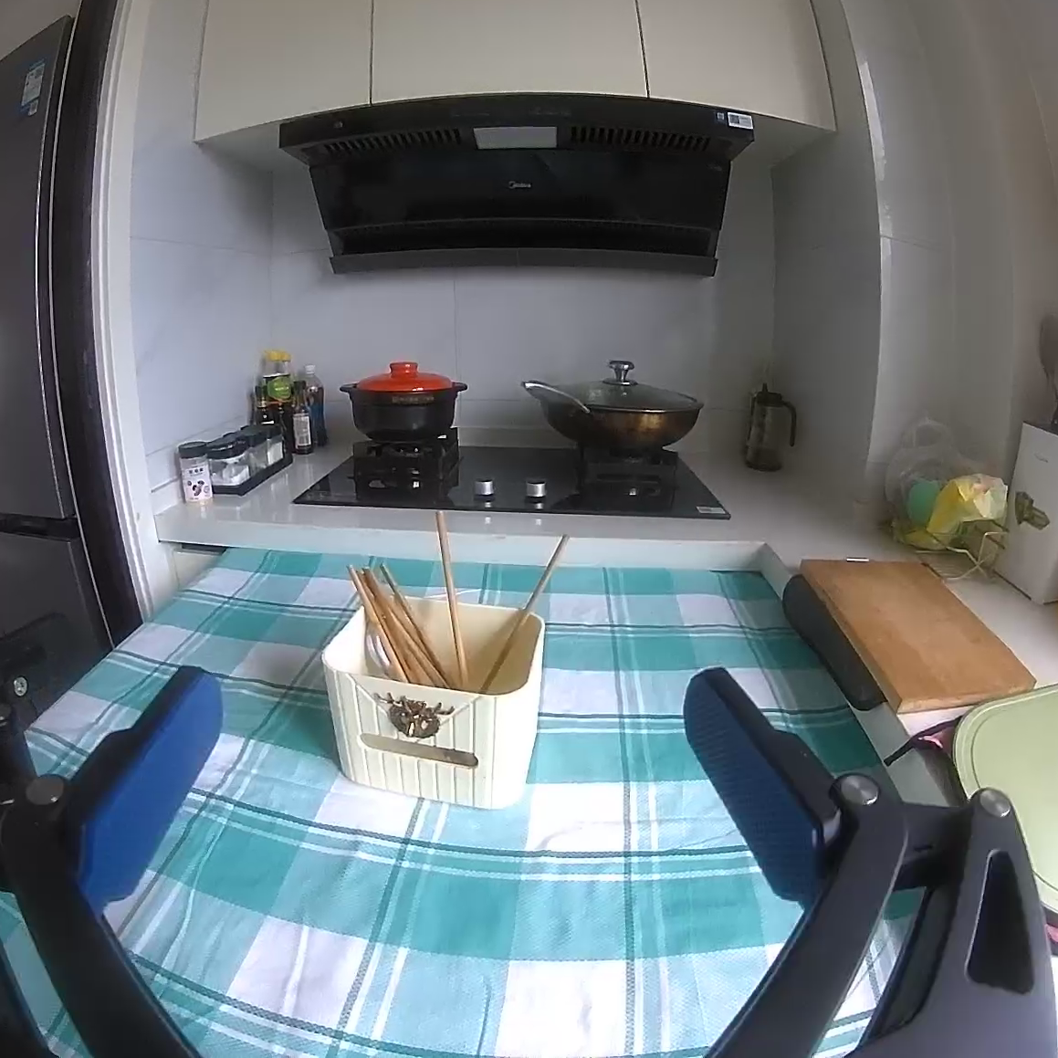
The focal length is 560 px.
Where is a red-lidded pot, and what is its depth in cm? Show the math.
Position in the image: (402, 404)
Opposite edges: (350, 402), (455, 402)
Span in pixels = 455 - 350 = 105 px
Physical span: about 20.3 cm
Depth = focal length * physical span / span in pixels = 560 * 20.3 / 105 = 108.3 cm
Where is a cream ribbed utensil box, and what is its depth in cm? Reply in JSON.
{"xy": [432, 742], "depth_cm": 39.7}
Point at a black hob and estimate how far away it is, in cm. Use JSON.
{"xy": [437, 475], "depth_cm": 106.9}
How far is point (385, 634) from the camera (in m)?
0.484
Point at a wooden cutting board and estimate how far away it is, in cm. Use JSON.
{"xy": [914, 655], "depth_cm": 40.9}
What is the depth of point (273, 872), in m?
0.342
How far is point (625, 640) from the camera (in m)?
0.642
